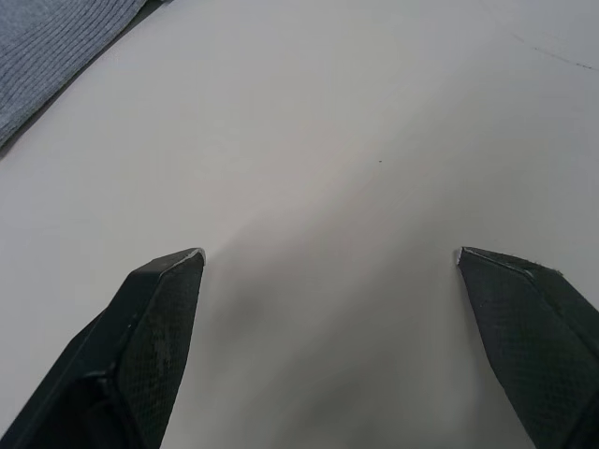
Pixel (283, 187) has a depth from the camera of 121 mm.
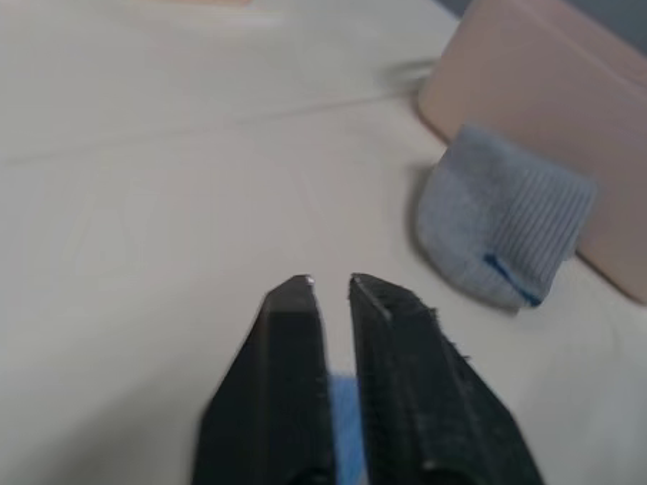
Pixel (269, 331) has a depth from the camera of 75 mm.
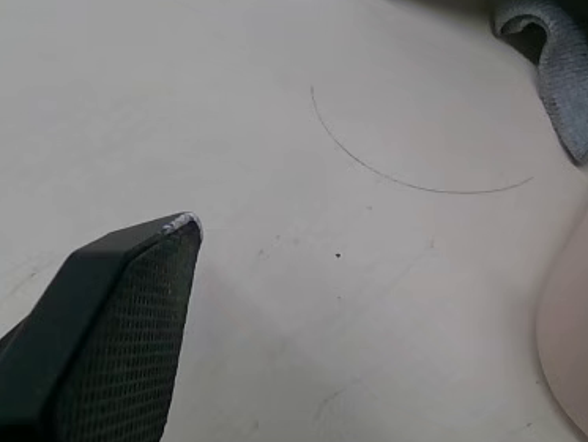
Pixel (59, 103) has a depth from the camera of 149 mm.
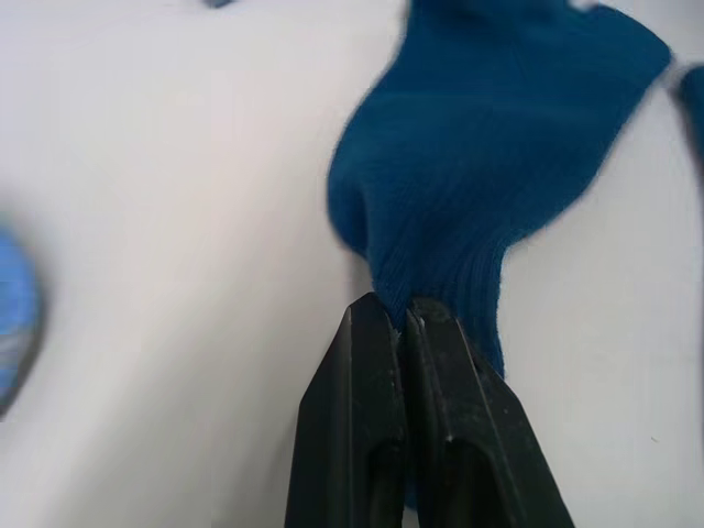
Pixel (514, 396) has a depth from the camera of 64 mm.
